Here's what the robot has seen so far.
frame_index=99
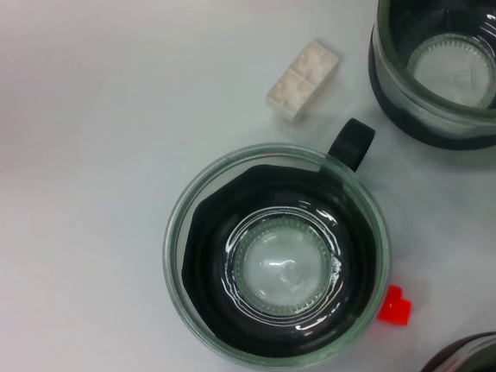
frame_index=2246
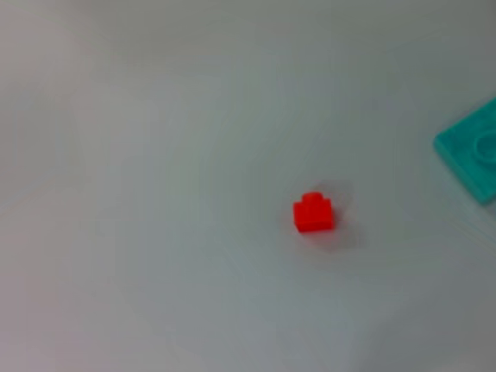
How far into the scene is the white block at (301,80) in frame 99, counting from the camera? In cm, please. About 22.9 centimetres
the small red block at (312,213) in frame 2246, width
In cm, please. About 1.7 centimetres
